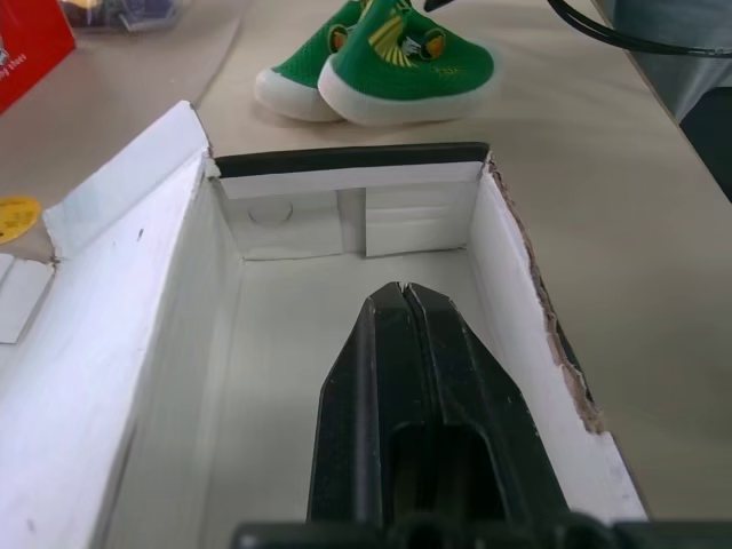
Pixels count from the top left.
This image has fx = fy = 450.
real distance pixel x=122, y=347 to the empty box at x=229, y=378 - 0.056m
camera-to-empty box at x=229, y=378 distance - 0.165m
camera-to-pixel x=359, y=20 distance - 0.222m
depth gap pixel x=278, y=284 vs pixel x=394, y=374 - 0.127m
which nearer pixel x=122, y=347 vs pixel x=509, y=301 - Pixel x=122, y=347
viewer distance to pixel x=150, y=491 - 0.104m
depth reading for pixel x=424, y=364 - 0.066m
